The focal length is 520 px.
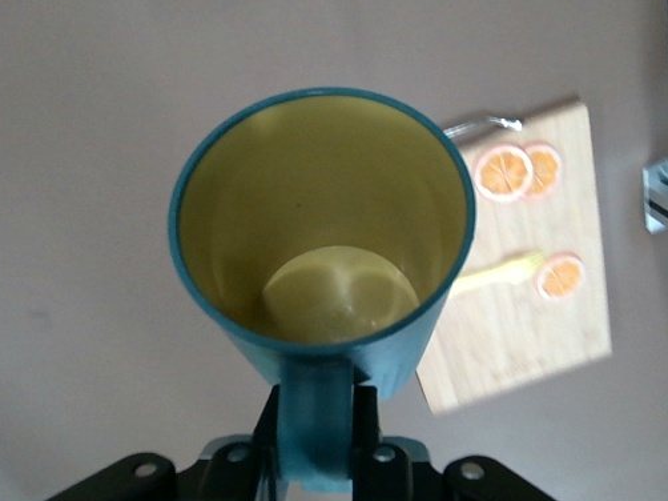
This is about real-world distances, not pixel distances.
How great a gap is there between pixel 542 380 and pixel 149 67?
0.585m

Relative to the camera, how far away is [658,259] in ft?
1.949

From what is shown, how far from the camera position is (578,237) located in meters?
0.552

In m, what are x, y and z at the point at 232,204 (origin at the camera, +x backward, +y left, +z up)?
(-0.159, 0.031, 0.014)

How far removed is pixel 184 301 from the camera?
55.5cm

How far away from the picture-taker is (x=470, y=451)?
717 millimetres

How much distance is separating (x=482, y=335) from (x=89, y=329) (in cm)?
43.7

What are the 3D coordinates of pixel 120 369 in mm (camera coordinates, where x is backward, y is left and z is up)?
(-588, 239, -133)

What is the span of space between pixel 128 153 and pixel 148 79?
0.071 metres

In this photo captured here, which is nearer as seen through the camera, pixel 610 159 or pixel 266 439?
pixel 266 439

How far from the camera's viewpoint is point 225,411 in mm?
634

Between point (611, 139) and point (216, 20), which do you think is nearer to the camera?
point (216, 20)

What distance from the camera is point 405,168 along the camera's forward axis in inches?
6.10

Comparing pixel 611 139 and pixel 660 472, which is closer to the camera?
pixel 611 139

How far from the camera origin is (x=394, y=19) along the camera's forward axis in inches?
17.36

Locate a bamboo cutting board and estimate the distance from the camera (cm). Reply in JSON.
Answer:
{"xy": [522, 325], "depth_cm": 60.2}

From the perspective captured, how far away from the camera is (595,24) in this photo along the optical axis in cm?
45.9

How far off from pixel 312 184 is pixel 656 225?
53.6 cm
